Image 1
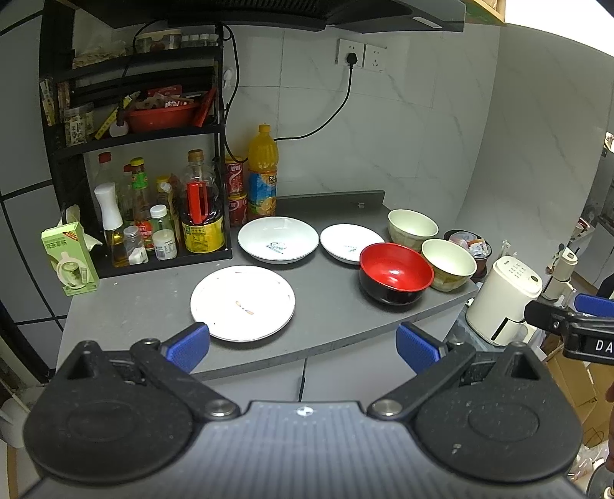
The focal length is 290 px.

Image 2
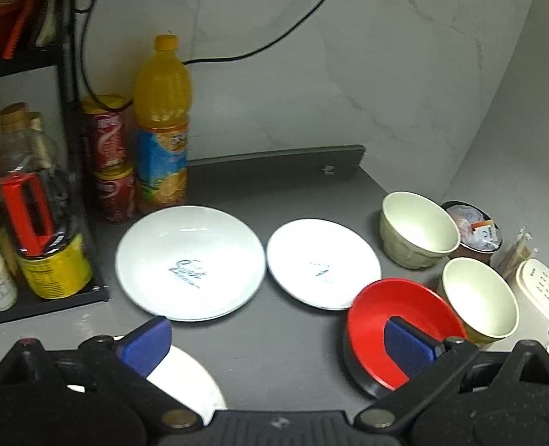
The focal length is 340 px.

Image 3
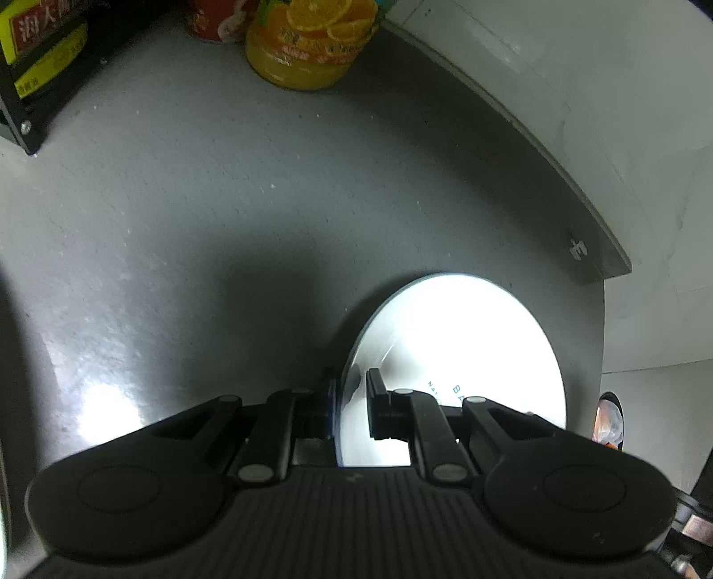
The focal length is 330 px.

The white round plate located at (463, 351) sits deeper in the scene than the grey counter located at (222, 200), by 0.031 metres.
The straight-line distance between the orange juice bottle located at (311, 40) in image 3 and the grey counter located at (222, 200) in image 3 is 0.106 metres.
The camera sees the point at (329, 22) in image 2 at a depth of 0.489 metres.
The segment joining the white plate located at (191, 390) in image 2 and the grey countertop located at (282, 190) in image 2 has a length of 0.391 metres.
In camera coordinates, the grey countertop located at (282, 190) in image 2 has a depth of 0.620 metres.
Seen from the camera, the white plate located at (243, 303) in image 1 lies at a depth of 0.537 metres.
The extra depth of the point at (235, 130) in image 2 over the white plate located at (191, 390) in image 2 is 0.247 metres.
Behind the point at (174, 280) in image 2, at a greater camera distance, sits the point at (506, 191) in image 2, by 0.454 metres.
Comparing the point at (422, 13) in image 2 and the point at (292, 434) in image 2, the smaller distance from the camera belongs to the point at (292, 434) in image 2.
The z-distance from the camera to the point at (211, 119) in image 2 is 0.531 metres.
